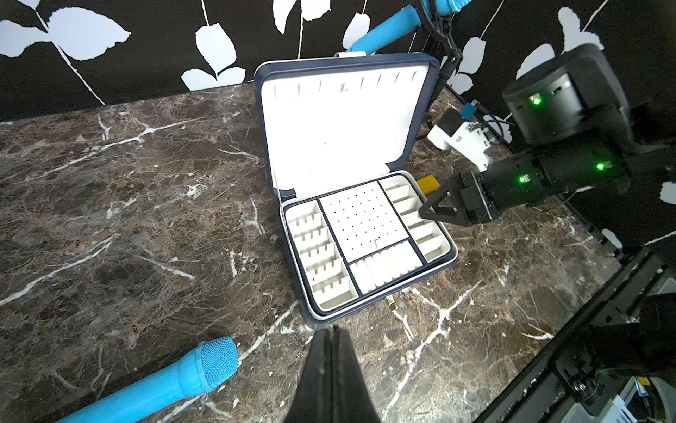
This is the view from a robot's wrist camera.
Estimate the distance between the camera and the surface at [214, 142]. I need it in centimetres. 46 cm
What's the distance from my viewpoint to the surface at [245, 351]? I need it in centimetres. 31 cm
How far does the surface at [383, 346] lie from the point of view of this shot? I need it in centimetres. 34 cm
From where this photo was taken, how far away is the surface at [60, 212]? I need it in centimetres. 35 cm
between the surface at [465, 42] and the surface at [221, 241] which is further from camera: The surface at [465, 42]
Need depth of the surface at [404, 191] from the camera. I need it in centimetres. 39 cm
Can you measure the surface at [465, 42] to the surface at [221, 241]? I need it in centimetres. 84 cm
